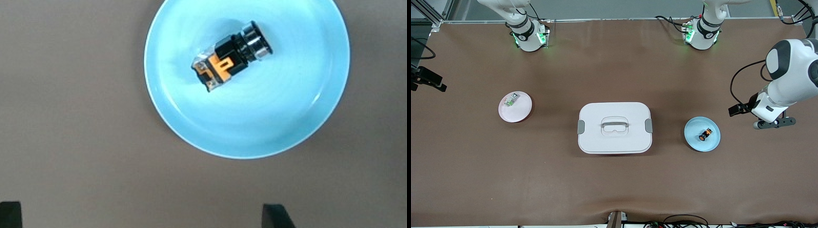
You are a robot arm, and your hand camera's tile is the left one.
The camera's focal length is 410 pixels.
Determine the lateral and vertical displacement of the end effector required to align it with the switch near x=230, y=60 in the tool frame. (Unit: centimetres)
Answer:
6.5 cm to the right and 5.5 cm up
How far does the hand have to reach forward to get level with the switch near x=230, y=60? (Unit: centimetres)
Answer:
Around 19.3 cm
